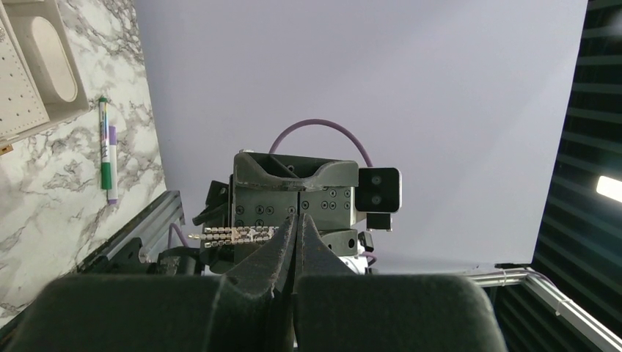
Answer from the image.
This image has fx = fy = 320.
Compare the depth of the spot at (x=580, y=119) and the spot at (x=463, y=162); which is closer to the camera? The spot at (x=463, y=162).
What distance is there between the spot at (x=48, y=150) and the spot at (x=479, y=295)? Best guess: 48.5 centimeters.
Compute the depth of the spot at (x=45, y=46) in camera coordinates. Somewhere near 27.0 centimeters.
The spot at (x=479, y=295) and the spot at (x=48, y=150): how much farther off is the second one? That's about 34.5 centimeters.
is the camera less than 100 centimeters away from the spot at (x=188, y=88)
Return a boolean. True
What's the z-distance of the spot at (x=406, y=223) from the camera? 82.0 centimeters, roughly.
